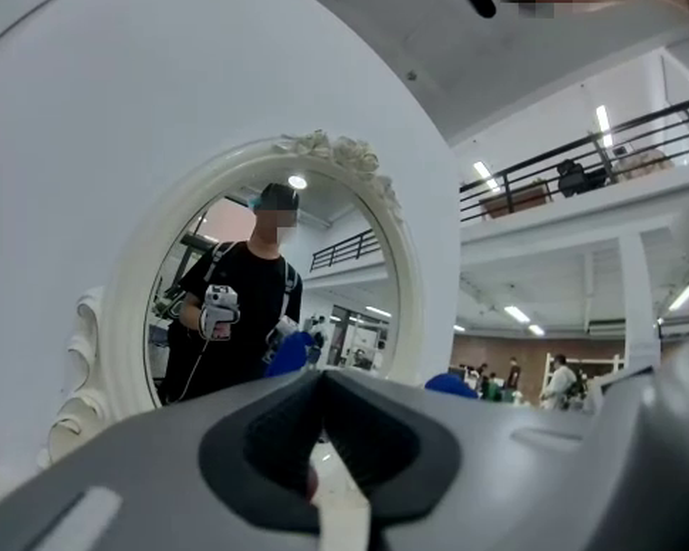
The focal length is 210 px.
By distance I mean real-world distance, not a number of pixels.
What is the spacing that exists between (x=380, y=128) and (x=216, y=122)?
1.439 feet

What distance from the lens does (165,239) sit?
0.221 m

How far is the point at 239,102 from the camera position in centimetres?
30.0

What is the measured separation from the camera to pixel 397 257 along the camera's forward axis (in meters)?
0.469

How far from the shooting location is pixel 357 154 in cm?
38.1

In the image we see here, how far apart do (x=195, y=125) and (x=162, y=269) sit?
241mm

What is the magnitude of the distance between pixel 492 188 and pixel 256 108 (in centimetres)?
327.2

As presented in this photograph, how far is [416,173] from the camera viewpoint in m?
0.599

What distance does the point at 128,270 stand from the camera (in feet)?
0.624

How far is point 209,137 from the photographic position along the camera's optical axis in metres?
0.263

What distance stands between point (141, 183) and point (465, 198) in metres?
3.675

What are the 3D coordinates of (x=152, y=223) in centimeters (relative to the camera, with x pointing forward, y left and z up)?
(20.7, 24.4, 6.6)

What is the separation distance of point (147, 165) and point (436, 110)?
4.671m

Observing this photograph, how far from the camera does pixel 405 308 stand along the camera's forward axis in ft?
1.505

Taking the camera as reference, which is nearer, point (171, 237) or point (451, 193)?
point (171, 237)

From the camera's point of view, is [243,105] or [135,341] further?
[243,105]

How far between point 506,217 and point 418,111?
216.9 cm

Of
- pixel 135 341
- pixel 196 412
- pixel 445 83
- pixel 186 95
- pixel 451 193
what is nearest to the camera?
pixel 196 412

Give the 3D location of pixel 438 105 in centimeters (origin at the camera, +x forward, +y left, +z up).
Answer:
(317.4, -180.8, 306.0)

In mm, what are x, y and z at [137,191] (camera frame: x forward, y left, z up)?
(202, 283, 116)

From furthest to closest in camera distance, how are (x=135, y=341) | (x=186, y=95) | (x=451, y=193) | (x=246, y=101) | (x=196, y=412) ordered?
(x=451, y=193)
(x=246, y=101)
(x=186, y=95)
(x=135, y=341)
(x=196, y=412)

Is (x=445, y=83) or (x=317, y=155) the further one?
(x=445, y=83)

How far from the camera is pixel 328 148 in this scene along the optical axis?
35.7 centimetres
